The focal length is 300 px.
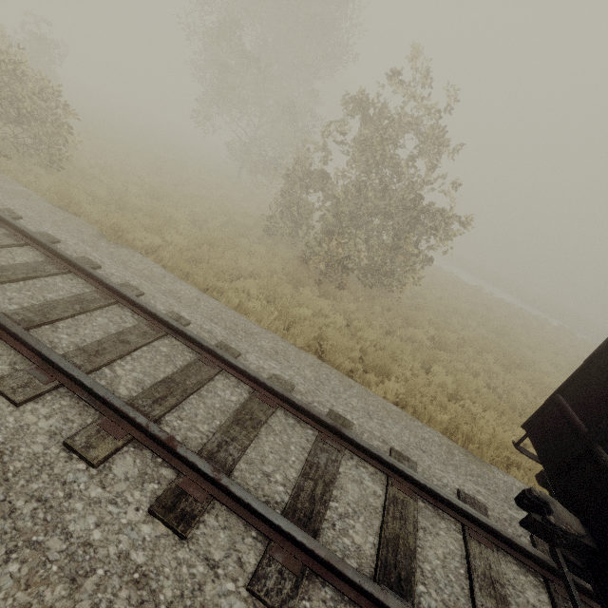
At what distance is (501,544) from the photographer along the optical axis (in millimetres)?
3723

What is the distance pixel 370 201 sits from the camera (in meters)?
11.0

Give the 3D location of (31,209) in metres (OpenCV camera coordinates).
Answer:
(-6.07, -2.11, 6.78)

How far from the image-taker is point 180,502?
2.76 m

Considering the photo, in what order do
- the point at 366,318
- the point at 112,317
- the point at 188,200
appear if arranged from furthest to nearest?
the point at 188,200 → the point at 366,318 → the point at 112,317

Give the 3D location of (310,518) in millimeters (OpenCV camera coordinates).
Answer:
(63, 2186, 3102)

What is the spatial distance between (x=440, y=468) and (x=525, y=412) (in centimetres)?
582

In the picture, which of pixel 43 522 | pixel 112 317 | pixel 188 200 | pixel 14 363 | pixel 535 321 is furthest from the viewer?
pixel 535 321

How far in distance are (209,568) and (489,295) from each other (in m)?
25.4

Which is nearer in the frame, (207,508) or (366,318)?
(207,508)

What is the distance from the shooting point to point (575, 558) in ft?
11.5

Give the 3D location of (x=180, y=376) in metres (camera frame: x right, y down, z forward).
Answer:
(-1.63, 0.97, 4.04)

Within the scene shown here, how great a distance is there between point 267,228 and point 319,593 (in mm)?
12432

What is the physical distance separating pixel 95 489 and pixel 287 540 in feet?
5.78

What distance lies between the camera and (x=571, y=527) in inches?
103

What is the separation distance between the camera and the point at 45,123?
9.34 metres

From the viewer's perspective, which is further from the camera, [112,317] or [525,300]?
[525,300]

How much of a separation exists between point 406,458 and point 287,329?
424 cm

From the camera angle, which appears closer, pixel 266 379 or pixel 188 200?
pixel 266 379

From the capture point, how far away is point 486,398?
8359 mm

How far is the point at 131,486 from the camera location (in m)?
2.76

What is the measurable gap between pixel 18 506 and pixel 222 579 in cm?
173
